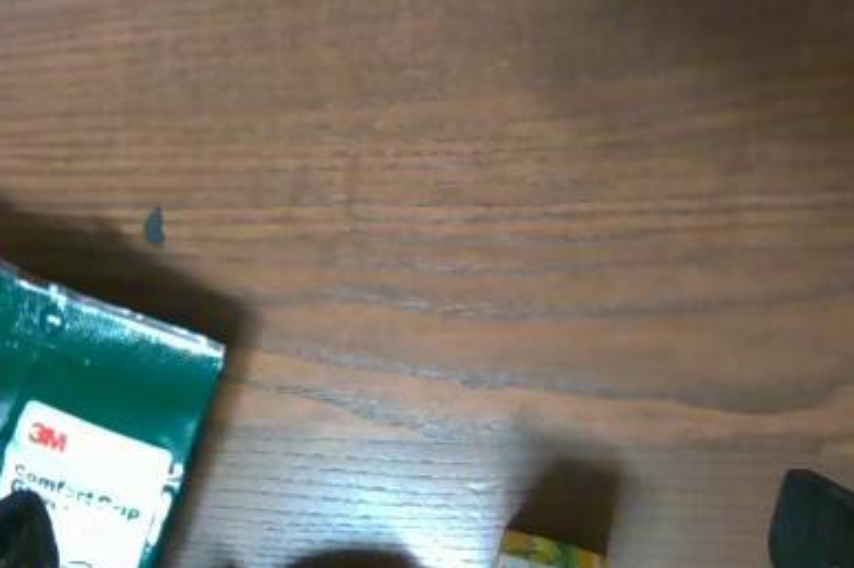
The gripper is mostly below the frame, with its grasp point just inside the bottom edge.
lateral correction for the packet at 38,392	left
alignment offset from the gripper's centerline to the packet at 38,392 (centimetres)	left: 13.5 and down: 7.7
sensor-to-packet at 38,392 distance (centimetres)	26.6
